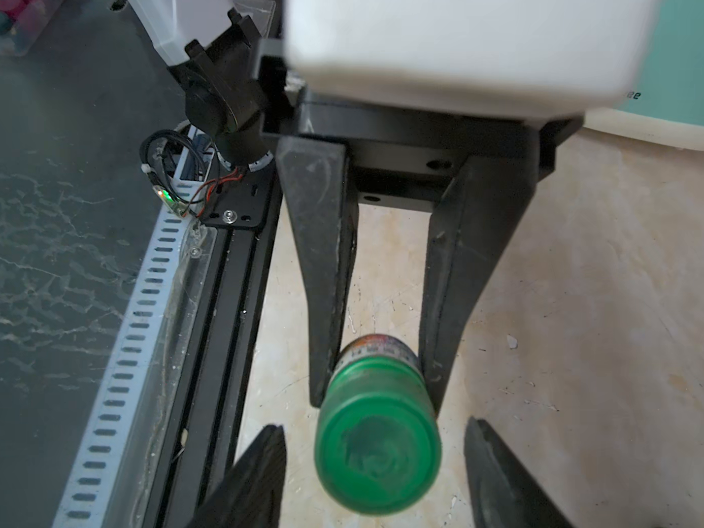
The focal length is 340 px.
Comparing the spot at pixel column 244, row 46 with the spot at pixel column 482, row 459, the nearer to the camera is the spot at pixel column 482, row 459.
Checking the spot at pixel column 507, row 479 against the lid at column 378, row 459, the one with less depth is the spot at pixel column 507, row 479.
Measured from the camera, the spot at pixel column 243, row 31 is 299 millimetres away.
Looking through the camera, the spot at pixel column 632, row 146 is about 438 millimetres away.
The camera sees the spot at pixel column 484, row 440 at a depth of 82 millimetres.
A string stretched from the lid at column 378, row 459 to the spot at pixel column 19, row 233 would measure 486 millimetres.
